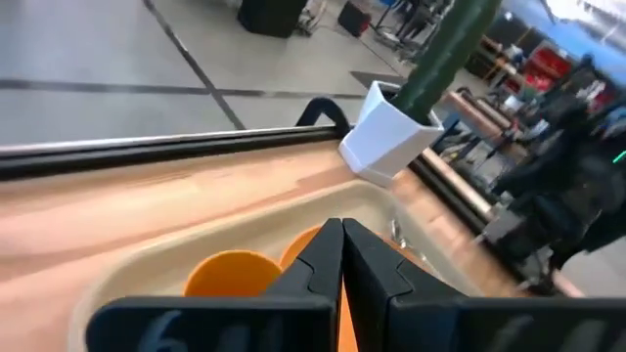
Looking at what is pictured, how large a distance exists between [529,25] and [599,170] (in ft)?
15.95

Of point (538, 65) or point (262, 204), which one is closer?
point (262, 204)

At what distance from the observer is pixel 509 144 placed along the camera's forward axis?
1.44 meters

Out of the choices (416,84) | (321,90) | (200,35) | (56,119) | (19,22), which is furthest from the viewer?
(321,90)

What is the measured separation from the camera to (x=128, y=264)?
0.852ft

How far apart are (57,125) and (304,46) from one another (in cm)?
284.2

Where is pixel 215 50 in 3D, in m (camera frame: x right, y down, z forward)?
(-0.817, -1.056, 2.592)

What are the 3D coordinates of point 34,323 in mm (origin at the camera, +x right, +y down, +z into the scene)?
(-198, 102, 222)

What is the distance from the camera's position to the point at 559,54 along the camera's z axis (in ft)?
12.80

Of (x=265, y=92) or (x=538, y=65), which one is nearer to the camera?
(x=265, y=92)

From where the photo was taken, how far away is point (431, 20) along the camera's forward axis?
5.25 meters

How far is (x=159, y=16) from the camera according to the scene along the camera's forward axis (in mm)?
2549

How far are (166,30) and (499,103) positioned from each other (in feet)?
8.10

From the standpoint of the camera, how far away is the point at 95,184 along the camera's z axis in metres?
0.32

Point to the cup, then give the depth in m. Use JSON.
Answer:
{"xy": [232, 272], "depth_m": 0.225}

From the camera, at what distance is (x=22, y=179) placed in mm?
286

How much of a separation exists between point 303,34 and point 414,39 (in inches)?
95.30

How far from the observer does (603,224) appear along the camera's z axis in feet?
1.70
